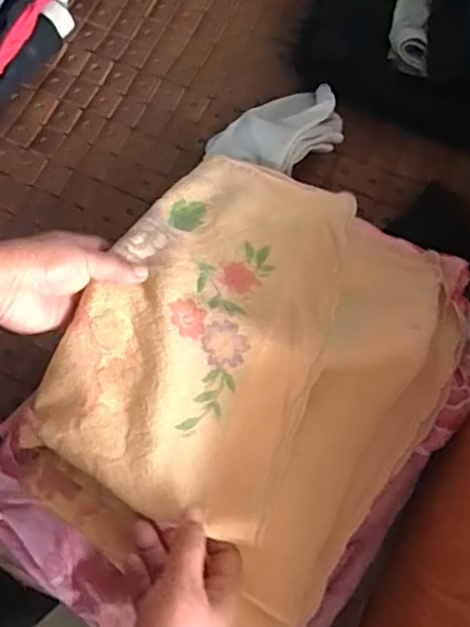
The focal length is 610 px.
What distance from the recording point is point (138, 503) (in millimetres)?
421

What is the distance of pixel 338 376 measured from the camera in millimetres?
493

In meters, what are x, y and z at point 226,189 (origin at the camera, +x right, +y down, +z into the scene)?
(-0.008, -0.117, 0.569)

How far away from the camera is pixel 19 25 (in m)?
0.619

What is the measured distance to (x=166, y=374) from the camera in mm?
455

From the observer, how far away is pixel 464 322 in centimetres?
54.8

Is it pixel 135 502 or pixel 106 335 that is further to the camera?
pixel 106 335

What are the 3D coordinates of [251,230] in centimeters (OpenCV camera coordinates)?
(1.4, -7.5, 54.4)

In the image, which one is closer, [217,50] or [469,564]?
[469,564]

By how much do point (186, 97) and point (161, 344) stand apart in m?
0.343

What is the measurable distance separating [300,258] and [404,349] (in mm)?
118

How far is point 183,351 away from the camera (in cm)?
46.6

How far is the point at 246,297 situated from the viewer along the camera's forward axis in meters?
0.515

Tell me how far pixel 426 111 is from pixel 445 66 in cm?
4.8

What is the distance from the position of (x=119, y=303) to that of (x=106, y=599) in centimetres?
22.6

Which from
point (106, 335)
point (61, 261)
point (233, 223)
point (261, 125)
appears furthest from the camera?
point (261, 125)

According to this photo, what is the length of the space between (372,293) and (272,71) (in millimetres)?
303

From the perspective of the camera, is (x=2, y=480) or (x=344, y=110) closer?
(x=2, y=480)

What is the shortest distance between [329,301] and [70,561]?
299 millimetres

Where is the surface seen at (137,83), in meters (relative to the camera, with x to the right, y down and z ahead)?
(-0.111, -0.263, 0.677)

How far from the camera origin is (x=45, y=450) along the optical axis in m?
0.472

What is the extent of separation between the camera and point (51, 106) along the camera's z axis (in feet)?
2.156

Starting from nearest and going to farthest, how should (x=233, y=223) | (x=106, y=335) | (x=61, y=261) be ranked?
(x=61, y=261) < (x=106, y=335) < (x=233, y=223)
